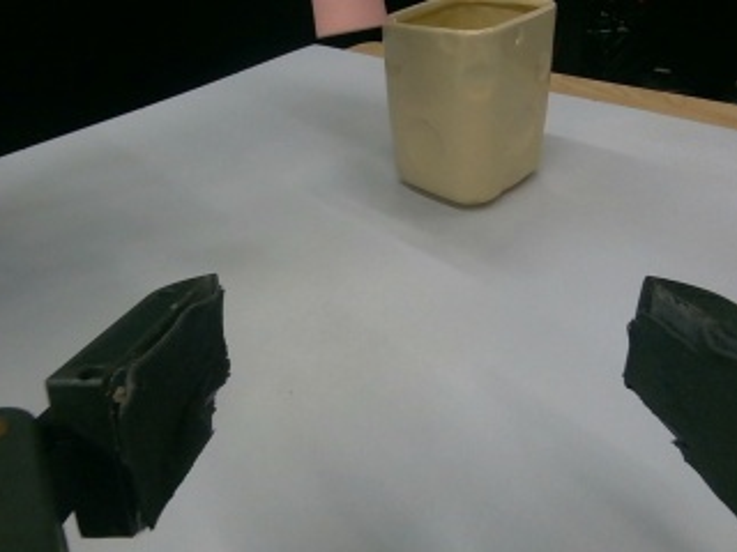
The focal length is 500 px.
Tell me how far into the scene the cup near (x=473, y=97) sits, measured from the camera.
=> About 27.3 centimeters.
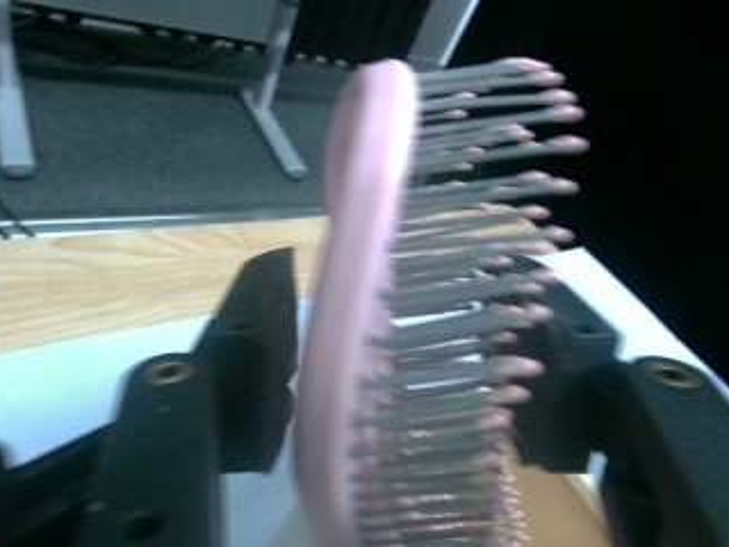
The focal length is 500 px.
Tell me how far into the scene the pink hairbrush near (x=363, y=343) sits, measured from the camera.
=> About 6.6 centimeters.
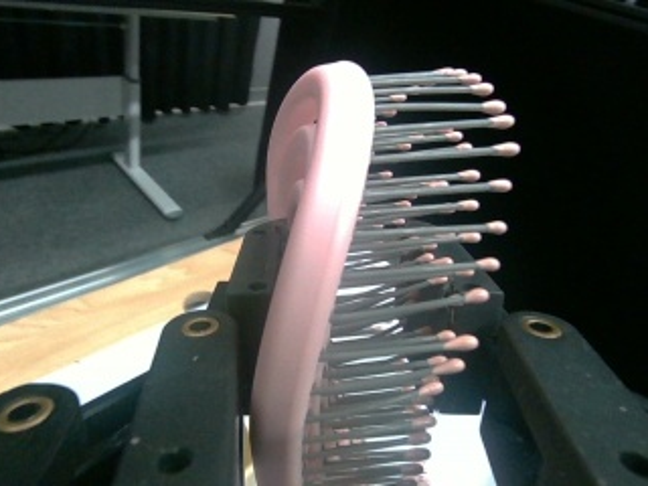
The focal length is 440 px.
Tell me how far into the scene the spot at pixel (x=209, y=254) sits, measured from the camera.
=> About 58.7 centimeters.
